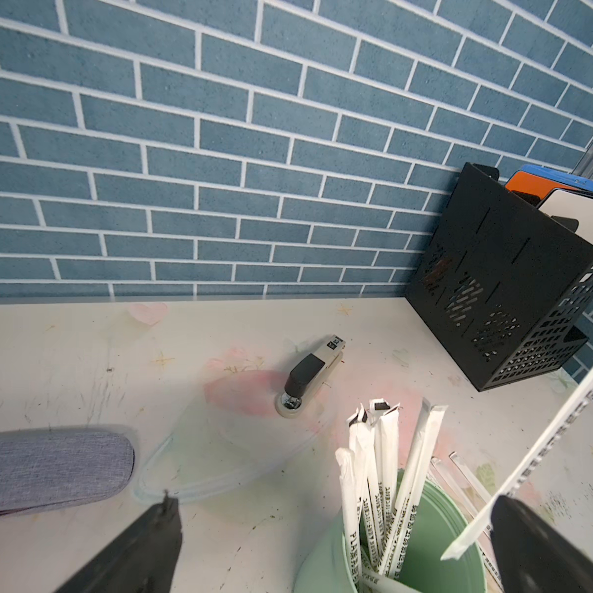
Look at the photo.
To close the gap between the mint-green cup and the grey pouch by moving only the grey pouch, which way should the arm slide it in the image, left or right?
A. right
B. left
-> A. right
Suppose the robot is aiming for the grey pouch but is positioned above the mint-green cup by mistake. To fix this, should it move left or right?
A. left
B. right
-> A. left
